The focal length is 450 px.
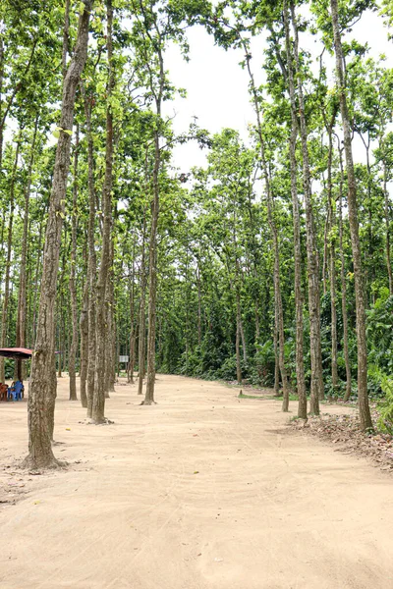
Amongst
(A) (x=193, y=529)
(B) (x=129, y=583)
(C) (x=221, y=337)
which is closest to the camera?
(B) (x=129, y=583)

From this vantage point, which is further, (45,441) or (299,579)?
(45,441)

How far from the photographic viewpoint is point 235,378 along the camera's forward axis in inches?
1339

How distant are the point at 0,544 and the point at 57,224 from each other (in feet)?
14.8

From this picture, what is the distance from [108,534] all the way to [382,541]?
248 centimetres

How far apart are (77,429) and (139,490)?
5.54 metres

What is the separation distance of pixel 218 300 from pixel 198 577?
36.2 meters

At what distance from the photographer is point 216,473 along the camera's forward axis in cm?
656

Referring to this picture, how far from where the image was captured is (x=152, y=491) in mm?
5598

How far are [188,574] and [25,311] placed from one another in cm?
2052

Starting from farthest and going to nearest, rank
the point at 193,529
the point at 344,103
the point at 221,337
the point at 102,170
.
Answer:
the point at 221,337 > the point at 102,170 > the point at 344,103 > the point at 193,529

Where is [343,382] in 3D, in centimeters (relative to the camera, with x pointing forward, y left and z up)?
(1952, -638, -382)

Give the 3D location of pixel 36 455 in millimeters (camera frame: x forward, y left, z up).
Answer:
(6543, 2325, -2339)

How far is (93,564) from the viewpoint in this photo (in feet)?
11.8

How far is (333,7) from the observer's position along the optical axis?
963 centimetres

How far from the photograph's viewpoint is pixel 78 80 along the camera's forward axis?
24.0ft

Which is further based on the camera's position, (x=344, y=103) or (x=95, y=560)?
(x=344, y=103)

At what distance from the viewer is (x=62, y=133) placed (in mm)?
7109

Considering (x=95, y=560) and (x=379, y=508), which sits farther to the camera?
(x=379, y=508)

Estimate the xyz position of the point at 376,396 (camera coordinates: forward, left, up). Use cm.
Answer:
(1750, -702, -396)

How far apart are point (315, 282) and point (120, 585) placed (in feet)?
38.1

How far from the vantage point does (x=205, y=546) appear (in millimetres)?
3949

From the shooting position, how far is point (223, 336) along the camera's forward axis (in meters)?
39.2
